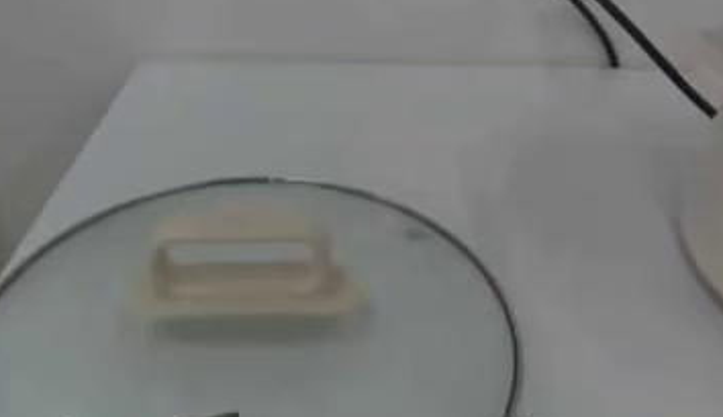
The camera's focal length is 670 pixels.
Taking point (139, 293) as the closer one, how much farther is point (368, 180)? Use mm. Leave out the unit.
159
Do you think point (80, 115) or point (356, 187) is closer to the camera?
point (356, 187)
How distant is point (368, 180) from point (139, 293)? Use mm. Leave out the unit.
204
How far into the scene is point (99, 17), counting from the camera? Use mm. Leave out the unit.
625
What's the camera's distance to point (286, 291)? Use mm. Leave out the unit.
326
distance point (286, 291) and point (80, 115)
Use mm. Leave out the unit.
447
